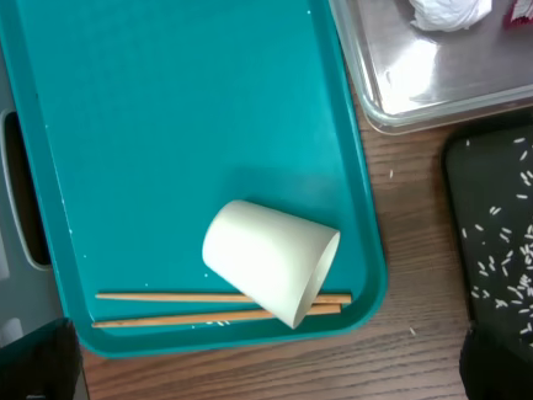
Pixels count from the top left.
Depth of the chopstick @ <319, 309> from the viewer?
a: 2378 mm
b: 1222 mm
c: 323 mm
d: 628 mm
c
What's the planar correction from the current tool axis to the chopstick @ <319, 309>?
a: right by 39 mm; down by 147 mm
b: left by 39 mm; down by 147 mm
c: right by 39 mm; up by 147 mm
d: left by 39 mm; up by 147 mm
a
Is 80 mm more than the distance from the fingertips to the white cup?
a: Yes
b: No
b
